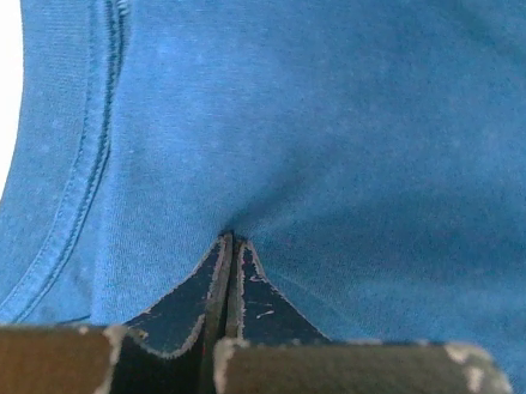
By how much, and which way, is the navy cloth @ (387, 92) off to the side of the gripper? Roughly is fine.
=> Right by 0.04 m
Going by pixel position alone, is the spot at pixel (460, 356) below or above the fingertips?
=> Below
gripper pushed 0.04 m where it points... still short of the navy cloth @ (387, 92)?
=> No
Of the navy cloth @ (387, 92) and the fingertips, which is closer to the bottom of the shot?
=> The fingertips
